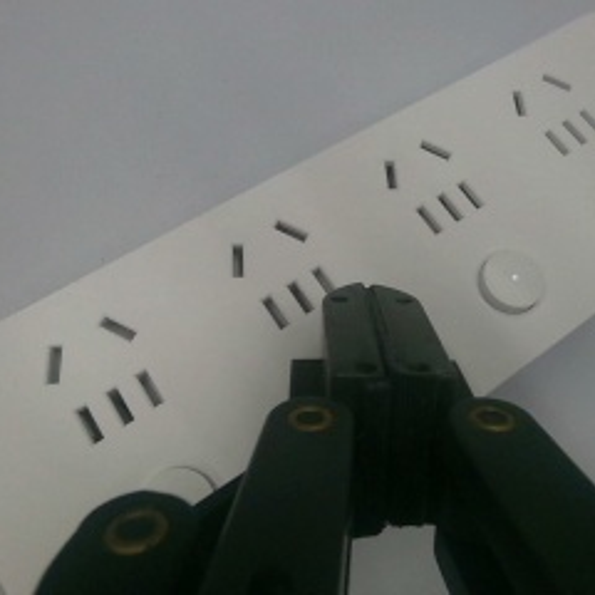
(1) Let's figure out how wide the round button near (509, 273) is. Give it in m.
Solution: 0.014 meters.
